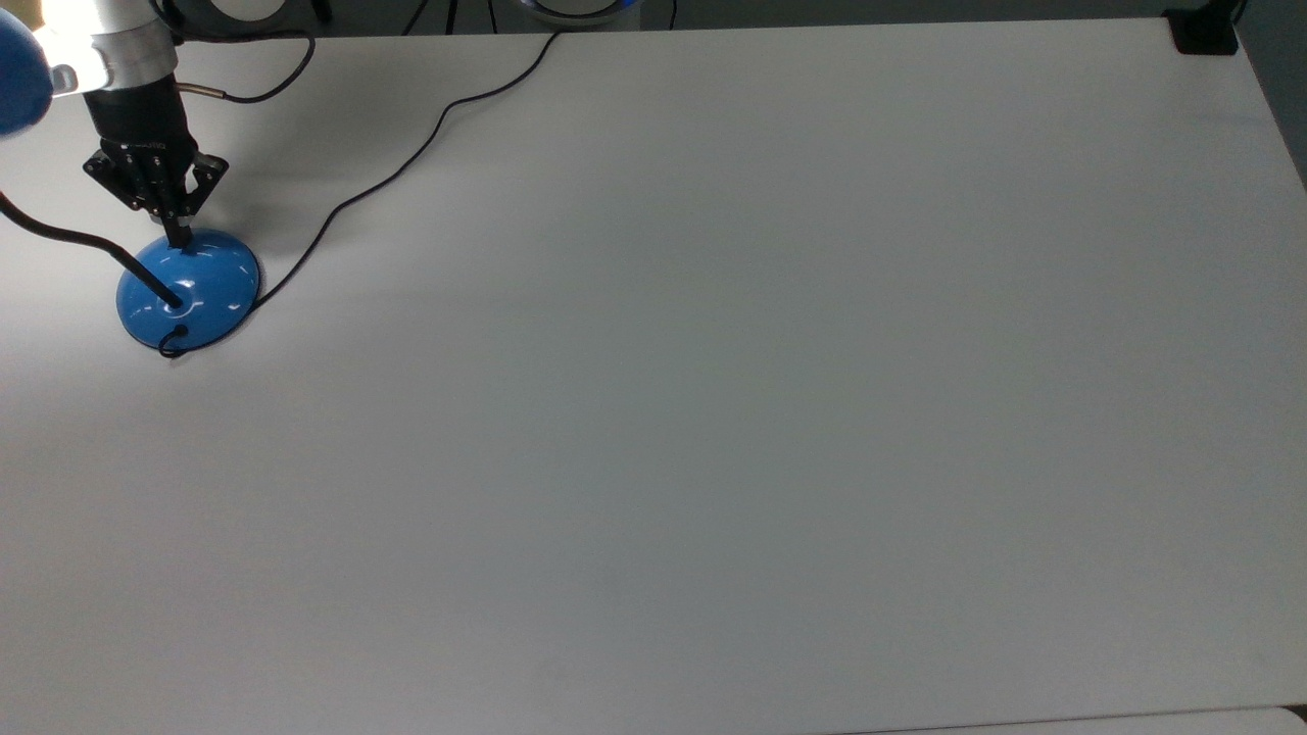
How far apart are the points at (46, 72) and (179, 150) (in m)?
0.121
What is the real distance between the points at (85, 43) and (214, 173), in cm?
14.8
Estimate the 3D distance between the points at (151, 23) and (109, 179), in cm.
17.5
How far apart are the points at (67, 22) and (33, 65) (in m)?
0.043
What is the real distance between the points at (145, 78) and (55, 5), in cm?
7.6
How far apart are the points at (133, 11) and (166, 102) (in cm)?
8.3
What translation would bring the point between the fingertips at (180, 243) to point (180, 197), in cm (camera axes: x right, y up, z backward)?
1.5, 4.0, 2.9
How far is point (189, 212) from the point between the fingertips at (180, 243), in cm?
5.7
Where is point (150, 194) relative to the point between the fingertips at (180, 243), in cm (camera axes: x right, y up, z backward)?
0.1, 3.8, 5.5
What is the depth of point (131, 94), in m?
0.770
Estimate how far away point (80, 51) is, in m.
0.717
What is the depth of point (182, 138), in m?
0.814
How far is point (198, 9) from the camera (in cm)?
68.1
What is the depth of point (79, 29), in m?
0.712
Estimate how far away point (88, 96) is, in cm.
76.2
